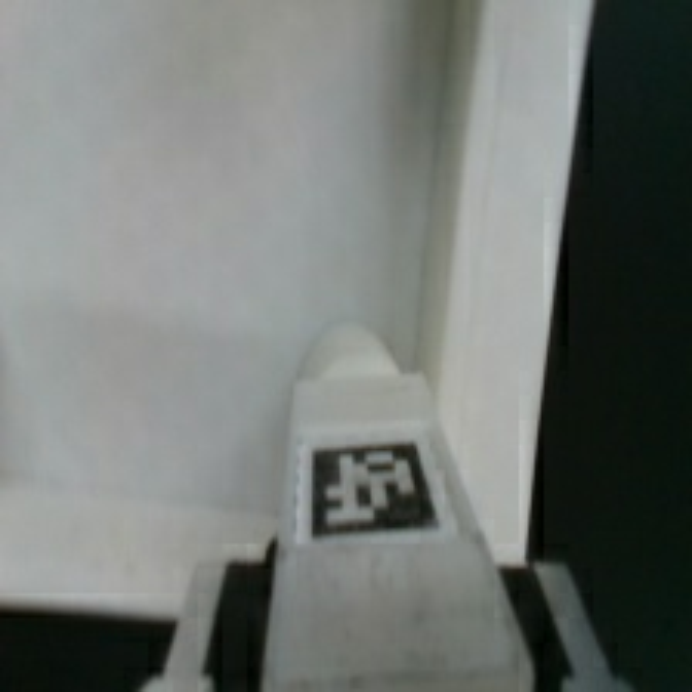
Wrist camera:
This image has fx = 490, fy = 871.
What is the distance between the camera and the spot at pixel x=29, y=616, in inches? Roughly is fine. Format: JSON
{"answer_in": 6}

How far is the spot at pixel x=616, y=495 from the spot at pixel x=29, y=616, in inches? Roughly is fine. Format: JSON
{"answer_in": 7}

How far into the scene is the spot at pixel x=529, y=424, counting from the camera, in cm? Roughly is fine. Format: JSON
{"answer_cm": 13}

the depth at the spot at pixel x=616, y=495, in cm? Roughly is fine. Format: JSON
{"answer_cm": 17}

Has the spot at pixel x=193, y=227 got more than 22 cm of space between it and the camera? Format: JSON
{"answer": false}

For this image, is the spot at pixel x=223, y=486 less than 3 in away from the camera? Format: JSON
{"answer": false}

